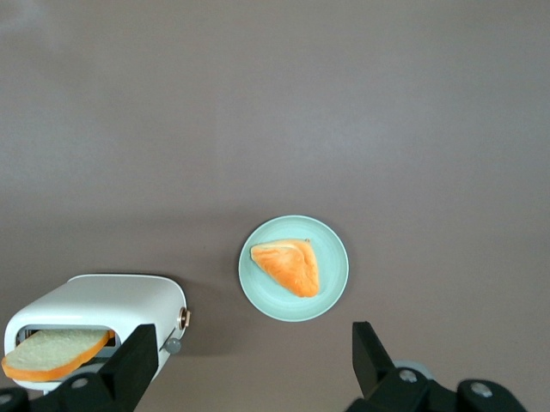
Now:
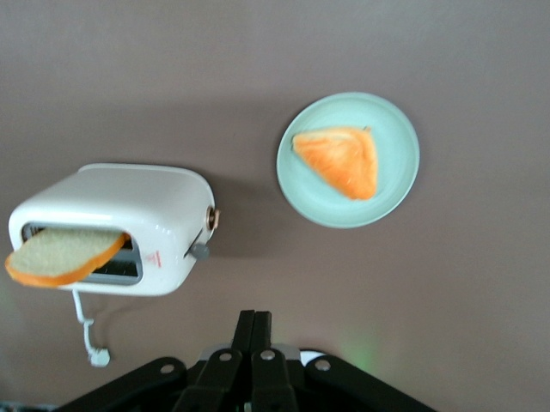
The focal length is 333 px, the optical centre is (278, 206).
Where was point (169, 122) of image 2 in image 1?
[152, 238]
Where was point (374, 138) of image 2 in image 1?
[313, 247]
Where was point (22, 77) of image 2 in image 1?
[35, 206]
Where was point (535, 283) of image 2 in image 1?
[463, 364]
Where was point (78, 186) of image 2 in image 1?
[71, 293]
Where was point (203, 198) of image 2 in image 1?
[177, 300]
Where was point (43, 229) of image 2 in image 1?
[36, 332]
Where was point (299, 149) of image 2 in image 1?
[256, 257]
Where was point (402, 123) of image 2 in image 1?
[333, 235]
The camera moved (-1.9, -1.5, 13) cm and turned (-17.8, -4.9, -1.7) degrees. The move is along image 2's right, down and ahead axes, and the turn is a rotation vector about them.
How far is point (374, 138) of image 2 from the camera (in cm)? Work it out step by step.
Same point in image 1: (313, 247)
Lens distortion: small
Without the rotation = (313, 247) rotated by (17.8, 4.9, 1.7) degrees = (343, 144)
Parallax in x = 343 − 374 = -31 px
Pixels from centre = 343 − 278 = 65 px
Depth = (focal length × move right − pixels from centre × move ahead) / parallax = (333 × (-1.9) − 65 × 13) / (-31) = (-632.7 − 845) / (-31) = -1477.7 / (-31) = 47.7 cm
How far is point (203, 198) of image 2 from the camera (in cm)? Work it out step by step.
Same point in image 1: (177, 300)
Lens distortion: small
Without the rotation = (177, 300) rotated by (17.8, 4.9, 1.7) degrees = (209, 191)
Parallax in y = 191 − 198 = -7 px, too small to triangulate
Estimated depth ≈ 49.3 cm
